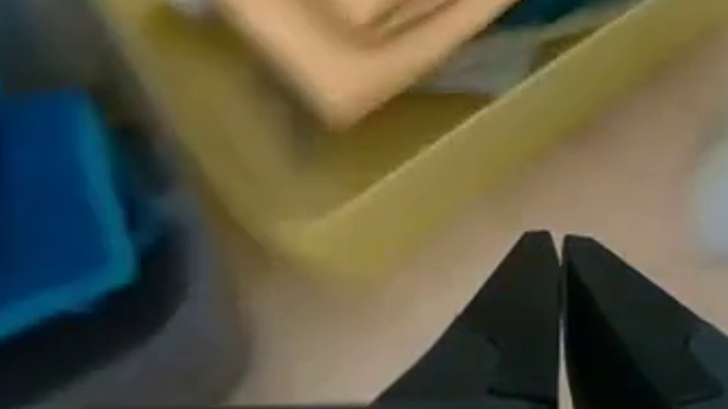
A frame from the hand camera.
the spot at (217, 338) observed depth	24.1cm
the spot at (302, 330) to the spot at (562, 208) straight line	10.4cm
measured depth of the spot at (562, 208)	26.0cm
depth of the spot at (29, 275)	21.6cm
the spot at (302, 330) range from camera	25.7cm
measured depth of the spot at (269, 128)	28.3cm
